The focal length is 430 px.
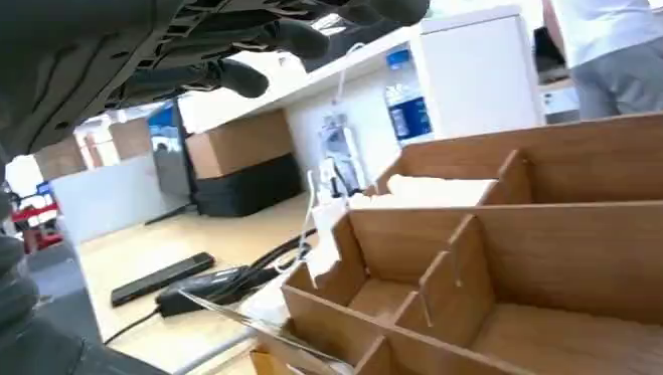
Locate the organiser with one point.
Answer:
(542,290)

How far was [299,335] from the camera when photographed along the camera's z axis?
0.883 ft

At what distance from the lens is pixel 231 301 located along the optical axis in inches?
17.93

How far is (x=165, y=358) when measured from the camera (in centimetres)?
39.5

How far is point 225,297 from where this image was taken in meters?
0.454

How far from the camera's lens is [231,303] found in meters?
0.456
